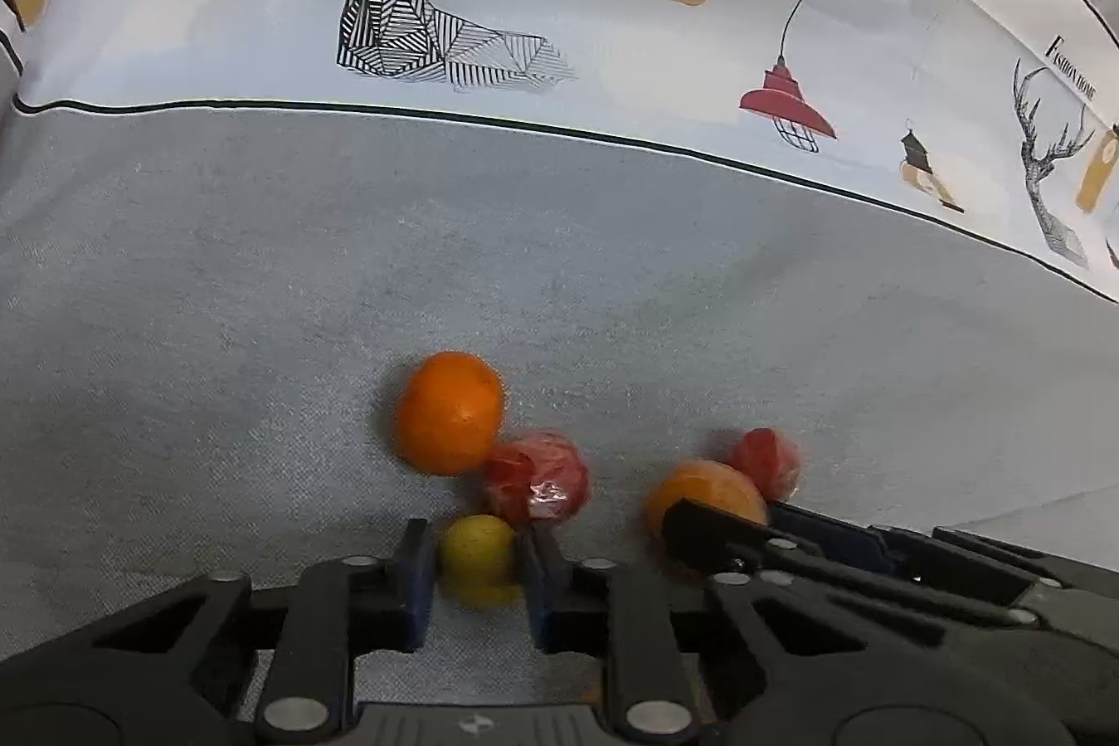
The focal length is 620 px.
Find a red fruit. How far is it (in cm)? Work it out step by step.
Pixel: (533, 476)
Edge pixels: (483, 484), (587, 471)
Apparent size = √((587 − 483)² + (484 − 471)²) = 105 px
True size ≈ 3.1 cm
Depth = focal length × true size ÷ apparent size = 620 × 3.1 ÷ 105 = 18.3 cm
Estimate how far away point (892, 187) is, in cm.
34.4
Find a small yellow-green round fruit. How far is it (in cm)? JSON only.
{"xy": [479, 570], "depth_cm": 15.8}
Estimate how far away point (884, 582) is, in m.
0.11
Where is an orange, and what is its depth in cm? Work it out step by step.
Pixel: (450, 409)
Edge pixels: (429, 473), (469, 354)
Apparent size = √((469 − 429)² + (473 − 354)²) = 126 px
True size ≈ 3.6 cm
Depth = focal length × true size ÷ apparent size = 620 × 3.6 ÷ 126 = 17.7 cm
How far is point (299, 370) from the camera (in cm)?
19.8
